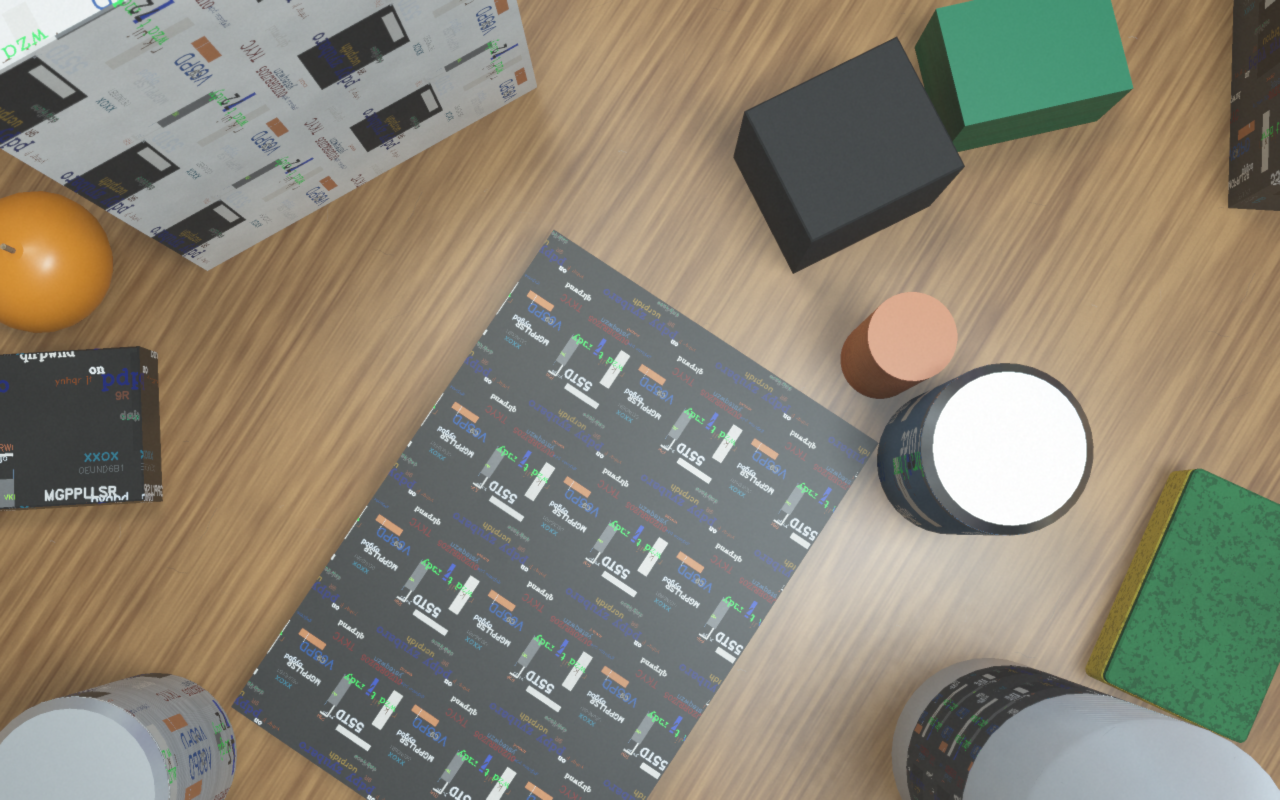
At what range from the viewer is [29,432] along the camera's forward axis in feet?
2.272

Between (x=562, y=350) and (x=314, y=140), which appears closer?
(x=314, y=140)

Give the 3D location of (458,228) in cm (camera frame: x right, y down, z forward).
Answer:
(-8.4, -7.9, 72.8)

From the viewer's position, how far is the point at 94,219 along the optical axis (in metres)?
0.698

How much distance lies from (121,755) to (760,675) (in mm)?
276

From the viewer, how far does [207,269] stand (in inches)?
28.48

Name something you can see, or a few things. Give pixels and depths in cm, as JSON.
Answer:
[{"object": "box", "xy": [845, 154], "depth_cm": 64.7}, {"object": "sponge", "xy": [1199, 607], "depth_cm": 67.9}]

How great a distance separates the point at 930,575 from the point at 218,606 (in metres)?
0.323

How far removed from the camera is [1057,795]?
46.9 centimetres

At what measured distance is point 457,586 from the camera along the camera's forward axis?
0.682 metres

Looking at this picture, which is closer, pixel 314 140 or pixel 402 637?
pixel 314 140

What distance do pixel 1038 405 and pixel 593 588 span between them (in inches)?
8.14

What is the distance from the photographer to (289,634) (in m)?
0.680

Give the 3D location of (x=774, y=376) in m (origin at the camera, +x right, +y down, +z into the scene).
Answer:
(0.059, -0.010, 0.689)

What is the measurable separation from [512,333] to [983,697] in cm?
25.1

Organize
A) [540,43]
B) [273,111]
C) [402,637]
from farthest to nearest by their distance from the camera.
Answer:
[540,43], [402,637], [273,111]

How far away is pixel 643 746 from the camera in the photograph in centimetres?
67.6

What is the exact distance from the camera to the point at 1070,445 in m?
0.597
